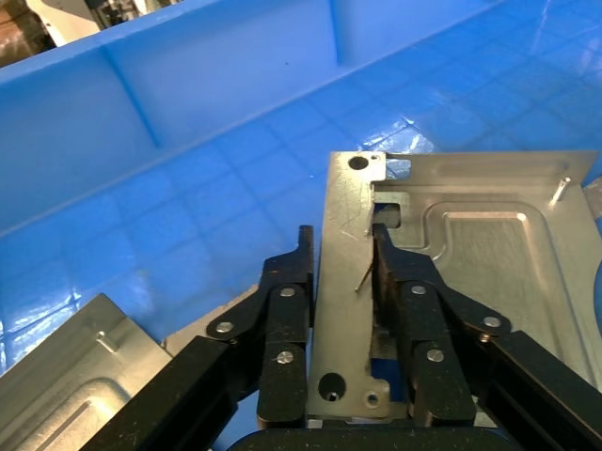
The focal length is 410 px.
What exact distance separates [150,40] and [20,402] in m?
0.191

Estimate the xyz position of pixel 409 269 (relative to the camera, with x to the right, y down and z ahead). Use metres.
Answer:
(0.035, 0.014, 0.129)

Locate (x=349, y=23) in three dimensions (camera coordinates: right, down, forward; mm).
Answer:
(34, -139, 281)

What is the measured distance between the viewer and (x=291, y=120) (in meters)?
0.285

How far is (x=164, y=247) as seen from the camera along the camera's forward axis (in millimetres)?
235

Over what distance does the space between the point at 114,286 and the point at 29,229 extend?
86 millimetres

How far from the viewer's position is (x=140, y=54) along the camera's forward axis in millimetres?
234

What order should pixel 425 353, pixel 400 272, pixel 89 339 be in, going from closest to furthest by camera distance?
pixel 425 353 < pixel 400 272 < pixel 89 339

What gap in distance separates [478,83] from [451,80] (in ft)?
0.058

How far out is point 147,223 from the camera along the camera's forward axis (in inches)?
9.80

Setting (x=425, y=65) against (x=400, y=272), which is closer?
(x=400, y=272)

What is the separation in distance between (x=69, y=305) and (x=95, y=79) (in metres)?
0.125

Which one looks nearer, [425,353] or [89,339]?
[425,353]

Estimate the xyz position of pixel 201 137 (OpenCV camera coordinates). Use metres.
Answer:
(-0.068, -0.061, 0.285)

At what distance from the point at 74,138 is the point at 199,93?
0.259 feet

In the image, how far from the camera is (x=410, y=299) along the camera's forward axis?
113mm

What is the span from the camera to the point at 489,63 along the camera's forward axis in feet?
0.945

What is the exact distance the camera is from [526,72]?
27.4 cm

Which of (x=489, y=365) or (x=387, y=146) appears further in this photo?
(x=387, y=146)

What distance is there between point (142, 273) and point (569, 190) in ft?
0.740

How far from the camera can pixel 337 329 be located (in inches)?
5.24

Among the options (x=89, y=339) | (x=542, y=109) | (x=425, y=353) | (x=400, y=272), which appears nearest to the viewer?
(x=425, y=353)

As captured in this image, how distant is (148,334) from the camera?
0.648 ft
